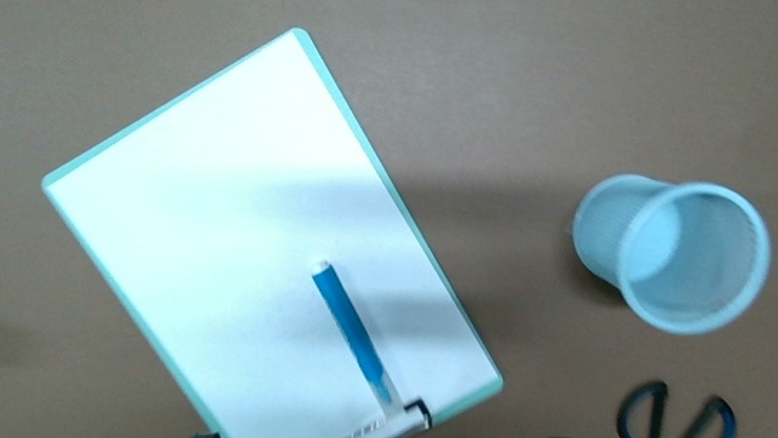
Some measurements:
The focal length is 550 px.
What's the camera's distance to the clipboard? Answer in a sentence. Answer: The camera is 40.2 cm from the clipboard.
the clipboard, width
Tell me briefly. Answer: 22.1 cm, roughly.
If I'm looking through this camera, how far away is the blue marker? Answer in a sentence. Answer: It's about 40.2 cm away.
